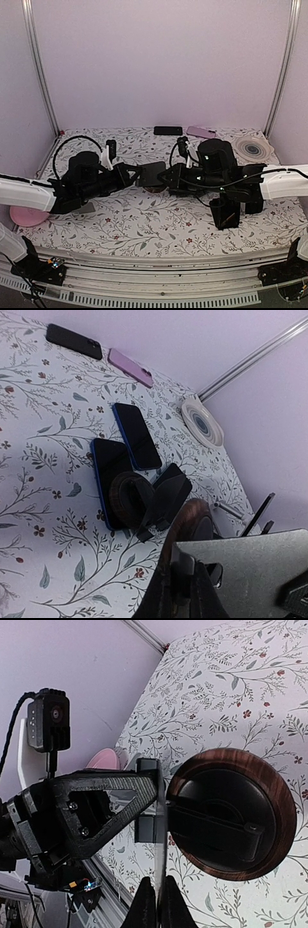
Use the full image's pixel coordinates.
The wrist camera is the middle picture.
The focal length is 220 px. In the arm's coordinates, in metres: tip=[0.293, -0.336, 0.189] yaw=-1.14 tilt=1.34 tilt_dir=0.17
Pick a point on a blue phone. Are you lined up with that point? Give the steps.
Blue phone: at (136, 435)
Going straight down, the gripper lands at: (55, 589)
Offset right in the image ≈ 0.055 m
Offset up in the image ≈ 0.292 m
Image right, in the arm's axes = (cos(yaw), sin(yaw)) = (cos(-1.14), sin(-1.14)) = (0.418, -0.909)
Image up, in the arm's axes = (-sin(yaw), cos(yaw)) = (0.909, 0.418)
Move = offset right · image right + offset up · image up = 0.055 · (0.418, -0.909) + 0.292 · (0.909, 0.418) = (0.288, 0.072) m
New position = tip + move = (0.293, -0.336) + (0.288, 0.072) = (0.581, -0.264) m
Length of the move = √(0.288² + 0.072²) = 0.297 m
Lined up (within 0.02 m)? 0.297 ≥ 0.02, so no
